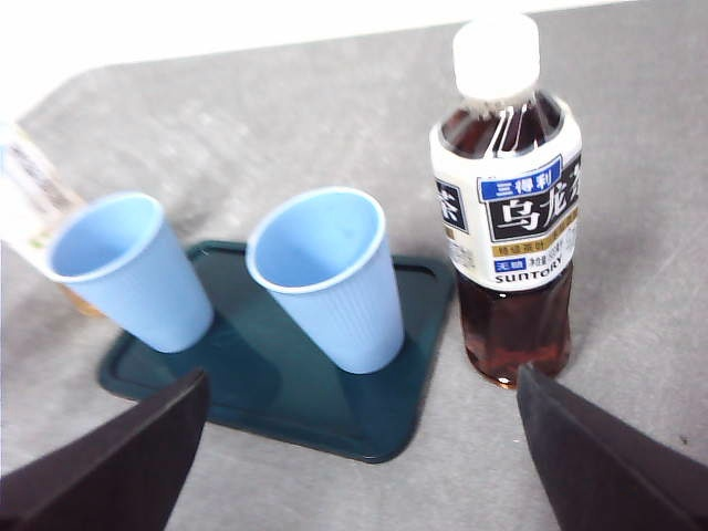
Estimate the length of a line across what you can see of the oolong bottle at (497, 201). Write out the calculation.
Physical span ≈ 5.8 cm
Edge pixels: (442, 212), (580, 187)
Span in the image = √((580 - 442)² + (212 - 187)²) = 140 px
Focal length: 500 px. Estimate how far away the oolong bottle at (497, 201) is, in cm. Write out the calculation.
Distance from the camera = focal length × physical span / span in the image = 500 × 5.8 / 140 = 20.7 cm
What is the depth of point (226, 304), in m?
0.418
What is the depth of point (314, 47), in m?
0.721
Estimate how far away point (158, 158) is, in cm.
62.3
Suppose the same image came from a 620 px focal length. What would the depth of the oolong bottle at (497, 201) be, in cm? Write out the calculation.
Distance from the camera = focal length × physical span / span in the image = 620 × 5.8 / 140 = 25.7 cm
